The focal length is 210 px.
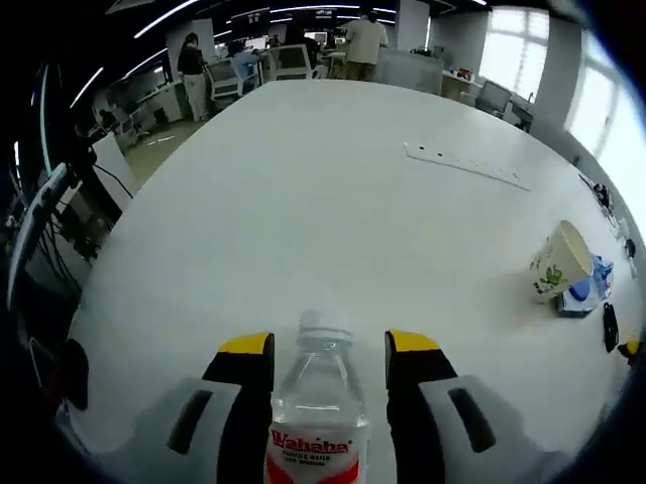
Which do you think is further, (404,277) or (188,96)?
(188,96)

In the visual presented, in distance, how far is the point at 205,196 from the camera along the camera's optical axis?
0.785 ft

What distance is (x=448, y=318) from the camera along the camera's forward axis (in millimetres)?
151

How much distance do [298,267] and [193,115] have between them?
357.5 cm

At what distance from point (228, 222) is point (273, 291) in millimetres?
99

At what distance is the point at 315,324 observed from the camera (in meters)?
0.151

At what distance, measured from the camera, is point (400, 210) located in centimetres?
22.4

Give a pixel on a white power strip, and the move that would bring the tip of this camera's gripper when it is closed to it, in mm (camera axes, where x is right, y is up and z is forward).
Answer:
[466,166], offset (235, 174, 170)

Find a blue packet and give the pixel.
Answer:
[587,292]

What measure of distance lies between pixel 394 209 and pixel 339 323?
13.6 cm

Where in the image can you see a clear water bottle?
(320, 398)

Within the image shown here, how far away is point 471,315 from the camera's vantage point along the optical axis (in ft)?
0.495

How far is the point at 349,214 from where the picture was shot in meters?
0.219

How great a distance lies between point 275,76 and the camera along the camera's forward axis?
1.897m

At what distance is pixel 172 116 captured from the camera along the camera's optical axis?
255.3 centimetres

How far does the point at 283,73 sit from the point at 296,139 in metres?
2.350

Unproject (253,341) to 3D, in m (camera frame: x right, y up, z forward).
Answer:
(-0.038, -0.051, 0.092)

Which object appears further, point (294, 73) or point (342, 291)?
point (294, 73)

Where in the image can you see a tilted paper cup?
[558, 264]

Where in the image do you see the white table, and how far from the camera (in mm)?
[303, 202], 229 mm

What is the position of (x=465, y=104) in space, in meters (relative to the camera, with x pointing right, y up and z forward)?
(1.819, 1.813, 1.994)

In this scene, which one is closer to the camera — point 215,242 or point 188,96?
point 215,242
